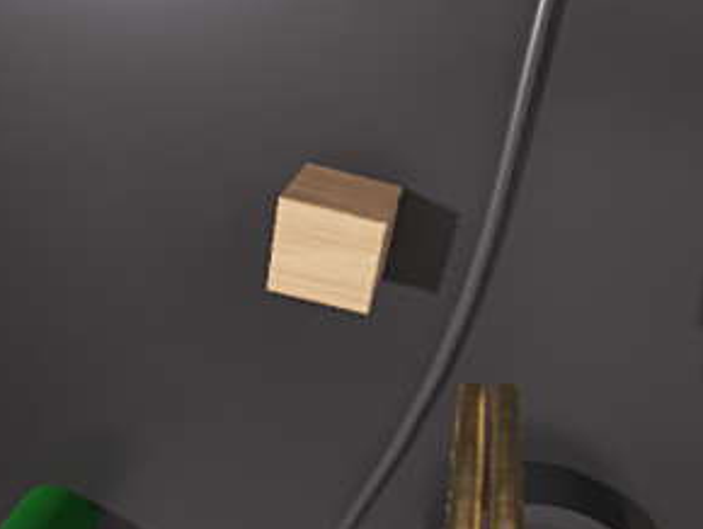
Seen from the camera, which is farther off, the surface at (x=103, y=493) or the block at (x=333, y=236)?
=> surface at (x=103, y=493)
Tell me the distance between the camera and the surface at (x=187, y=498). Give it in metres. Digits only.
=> 0.325
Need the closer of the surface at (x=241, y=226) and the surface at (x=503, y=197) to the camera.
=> surface at (x=503, y=197)
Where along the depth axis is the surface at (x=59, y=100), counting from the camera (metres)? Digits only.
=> 0.244
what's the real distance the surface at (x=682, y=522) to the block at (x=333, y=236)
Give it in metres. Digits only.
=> 0.211
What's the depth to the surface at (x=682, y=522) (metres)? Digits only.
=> 0.275
